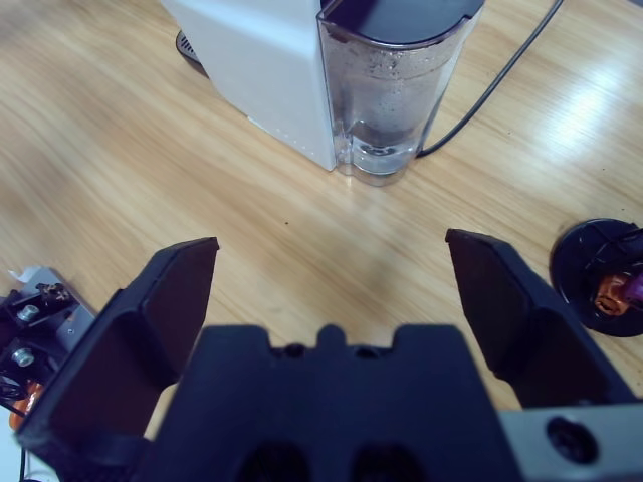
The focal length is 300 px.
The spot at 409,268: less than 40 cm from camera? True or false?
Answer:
True.
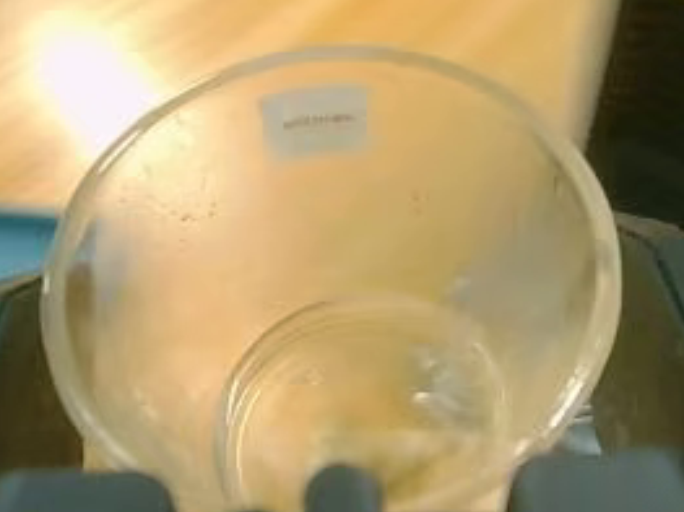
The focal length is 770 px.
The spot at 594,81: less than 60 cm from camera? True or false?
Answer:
True.
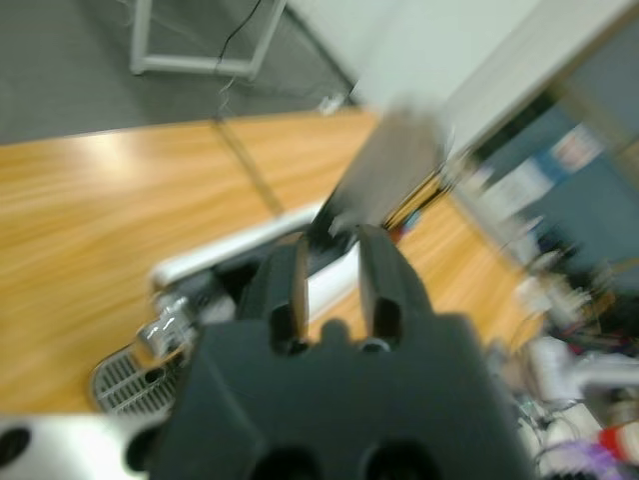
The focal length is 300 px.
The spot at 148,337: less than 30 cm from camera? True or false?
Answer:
True.
